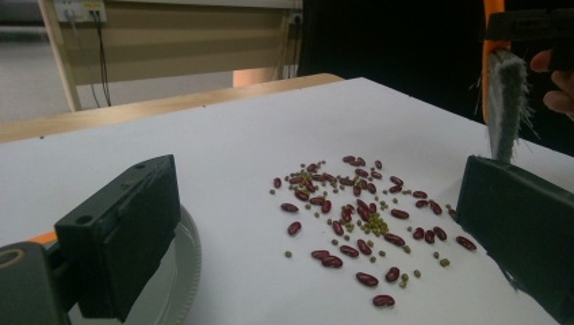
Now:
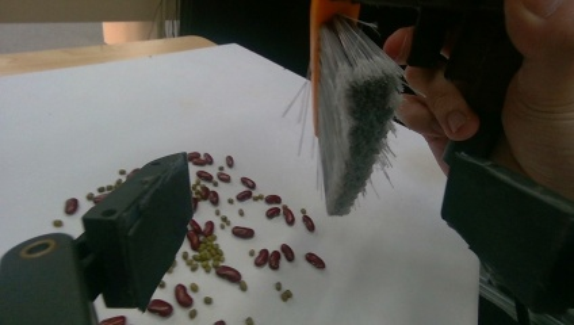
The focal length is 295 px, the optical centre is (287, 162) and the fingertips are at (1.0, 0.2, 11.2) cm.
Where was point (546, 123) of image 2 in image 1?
out of view
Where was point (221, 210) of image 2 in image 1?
[379, 197]
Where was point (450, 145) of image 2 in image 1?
out of view
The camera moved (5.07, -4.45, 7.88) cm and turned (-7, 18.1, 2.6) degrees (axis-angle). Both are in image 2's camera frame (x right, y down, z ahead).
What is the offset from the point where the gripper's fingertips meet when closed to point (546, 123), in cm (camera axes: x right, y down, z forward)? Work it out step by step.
Match in image 1: out of view, so can't triangulate
Depth ≈ 13.1 cm
Right of the camera ≈ 11.7 cm
Down from the camera ≈ -1.7 cm
Offset = (right, down, depth) − fingertips = (11.7, -1.7, 13.1) − (1.0, 0.2, 11.2) = (10.7, -1.9, 1.9) cm
If I closed now, would that point be between the fingertips? no
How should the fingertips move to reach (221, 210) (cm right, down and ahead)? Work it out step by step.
Match in image 1: (379, 197)
Lens distortion: small
With the camera's turn undone = (379, 197) rotated by (7, -18.1, -2.6) degrees = (283, 158)
Disparity in x = 283 − 221 = 62 px
Pixels from centre = 283 − 287 = -4 px
Depth = (focal length × move right − pixels from centre × move ahead) ÷ disparity = (295 × 5.07 − (-4) × 7.88) ÷ 62 = (1495.65 − (-31.52)) ÷ 62 = 1527.17 ÷ 62 = 24.6 cm
Right of the camera = (x − centre x) × depth ÷ focal length = (221 − 287) × 24.6 ÷ 295 = -5.5 cm
Down from the camera = (y − centre y) × depth ÷ focal length = (210 − 162) × 24.6 ÷ 295 = 4.0 cm
Offset = (right, down, depth) − fingertips = (-5.5, 4.0, 24.6) − (1.0, 0.2, 11.2) = (-6.5, 3.8, 13.4) cm
If I closed now, would that point be between the fingertips? no
